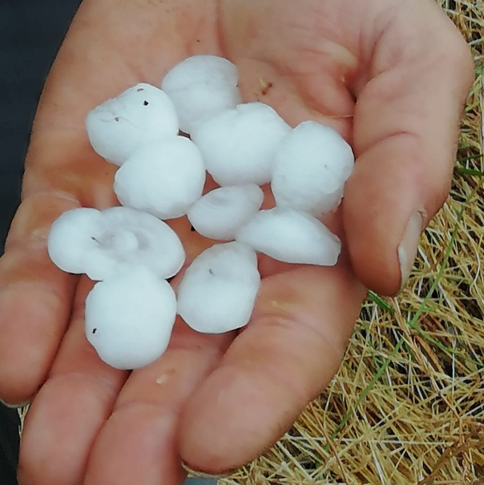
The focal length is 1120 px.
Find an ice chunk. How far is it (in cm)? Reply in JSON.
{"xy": [113, 243], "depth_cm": 24.8}
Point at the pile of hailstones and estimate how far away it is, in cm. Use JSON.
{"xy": [214, 213], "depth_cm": 25.3}
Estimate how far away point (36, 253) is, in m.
0.251
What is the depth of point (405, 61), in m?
0.253
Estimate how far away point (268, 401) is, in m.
0.216
